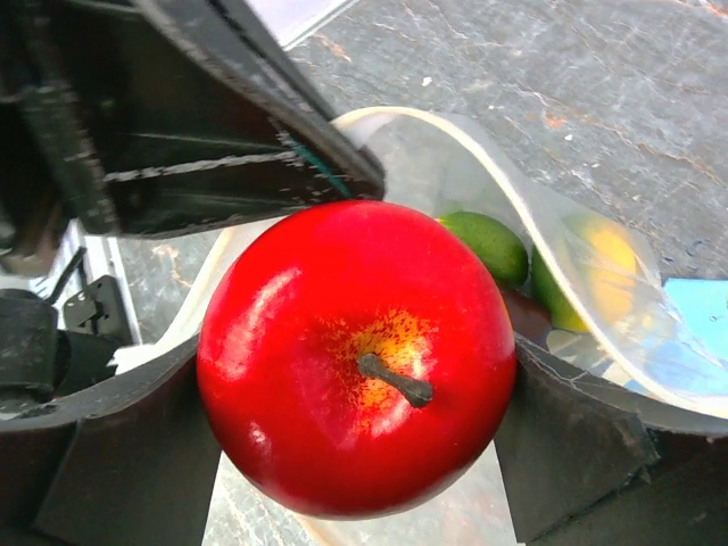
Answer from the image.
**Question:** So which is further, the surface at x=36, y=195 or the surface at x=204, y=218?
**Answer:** I'd go with the surface at x=204, y=218.

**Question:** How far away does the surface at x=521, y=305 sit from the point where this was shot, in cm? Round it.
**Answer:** Close to 27 cm.

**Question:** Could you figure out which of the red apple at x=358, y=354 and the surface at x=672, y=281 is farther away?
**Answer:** The surface at x=672, y=281, I'd say.

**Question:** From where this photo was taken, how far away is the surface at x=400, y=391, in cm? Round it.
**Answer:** Around 9 cm.

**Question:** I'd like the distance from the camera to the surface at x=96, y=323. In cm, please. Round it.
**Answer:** It's 46 cm away.

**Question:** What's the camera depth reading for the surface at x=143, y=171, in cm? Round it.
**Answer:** Around 11 cm.

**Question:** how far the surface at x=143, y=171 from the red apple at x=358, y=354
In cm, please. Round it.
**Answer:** Roughly 7 cm in a straight line.

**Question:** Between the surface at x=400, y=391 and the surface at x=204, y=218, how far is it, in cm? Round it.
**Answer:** It's about 8 cm.

